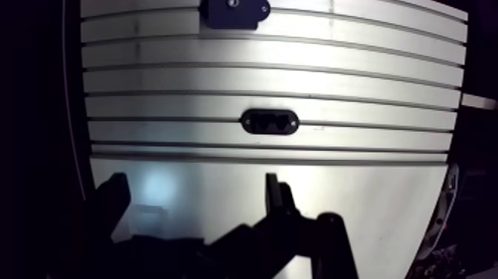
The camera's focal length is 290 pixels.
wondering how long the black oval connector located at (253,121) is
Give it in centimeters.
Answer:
That's around 10.7 cm.
